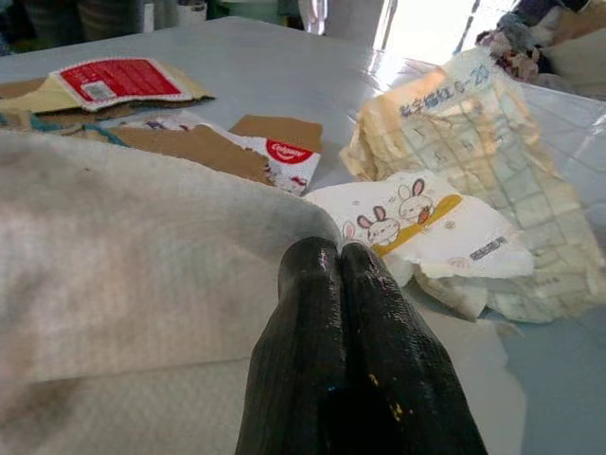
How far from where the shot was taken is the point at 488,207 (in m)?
0.17

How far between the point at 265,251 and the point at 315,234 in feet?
0.05

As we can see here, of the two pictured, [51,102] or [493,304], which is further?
[51,102]

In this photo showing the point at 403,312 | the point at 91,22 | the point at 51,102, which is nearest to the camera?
the point at 403,312

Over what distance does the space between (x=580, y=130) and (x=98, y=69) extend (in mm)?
537

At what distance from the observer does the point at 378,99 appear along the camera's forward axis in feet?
0.64

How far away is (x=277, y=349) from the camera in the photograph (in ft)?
0.20

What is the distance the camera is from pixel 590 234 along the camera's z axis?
0.17 m

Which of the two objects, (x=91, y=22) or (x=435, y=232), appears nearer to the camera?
(x=435, y=232)

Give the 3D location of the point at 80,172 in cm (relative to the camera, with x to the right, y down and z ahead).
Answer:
(-5.0, -1.2, 8.4)

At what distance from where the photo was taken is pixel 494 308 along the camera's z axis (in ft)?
0.59

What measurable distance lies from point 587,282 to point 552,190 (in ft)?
0.15

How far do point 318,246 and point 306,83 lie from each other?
397 millimetres

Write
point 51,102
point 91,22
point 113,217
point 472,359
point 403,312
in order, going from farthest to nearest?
point 91,22 > point 51,102 > point 472,359 > point 113,217 > point 403,312

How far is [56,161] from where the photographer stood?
0.08 m

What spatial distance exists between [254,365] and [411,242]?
11.8 cm

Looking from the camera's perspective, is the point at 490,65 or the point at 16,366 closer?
the point at 16,366

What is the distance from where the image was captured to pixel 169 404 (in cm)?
9.8

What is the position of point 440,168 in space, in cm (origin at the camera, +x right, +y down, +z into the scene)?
(6.5, -2.8, 18.5)

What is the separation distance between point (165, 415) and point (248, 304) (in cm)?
3.5

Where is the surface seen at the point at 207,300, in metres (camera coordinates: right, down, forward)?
(-0.026, 0.019, 0.101)

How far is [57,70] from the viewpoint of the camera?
1.085 feet

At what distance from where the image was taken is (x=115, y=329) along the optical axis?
9.8cm
